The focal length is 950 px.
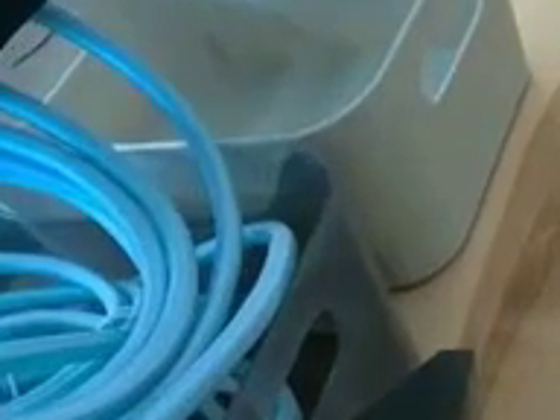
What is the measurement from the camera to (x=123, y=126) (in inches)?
17.69

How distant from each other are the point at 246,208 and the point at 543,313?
0.096 metres

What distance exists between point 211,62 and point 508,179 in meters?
0.188

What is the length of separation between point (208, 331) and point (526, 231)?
0.433 feet

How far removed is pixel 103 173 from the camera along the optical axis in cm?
26.4

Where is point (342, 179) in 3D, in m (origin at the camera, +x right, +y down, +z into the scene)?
(0.018, -0.009, 0.272)

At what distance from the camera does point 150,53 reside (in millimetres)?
463

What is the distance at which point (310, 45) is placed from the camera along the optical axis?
1.430ft

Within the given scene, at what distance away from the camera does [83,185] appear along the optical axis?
0.868 ft

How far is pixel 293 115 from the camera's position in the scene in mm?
421

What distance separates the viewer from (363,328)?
0.275m

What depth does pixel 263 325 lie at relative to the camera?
0.742 feet

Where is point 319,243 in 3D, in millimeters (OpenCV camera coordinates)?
(11, 9, 255)

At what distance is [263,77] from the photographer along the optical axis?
454 mm

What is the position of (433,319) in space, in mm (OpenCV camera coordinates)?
(50, 36, 307)

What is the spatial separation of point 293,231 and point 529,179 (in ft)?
0.351
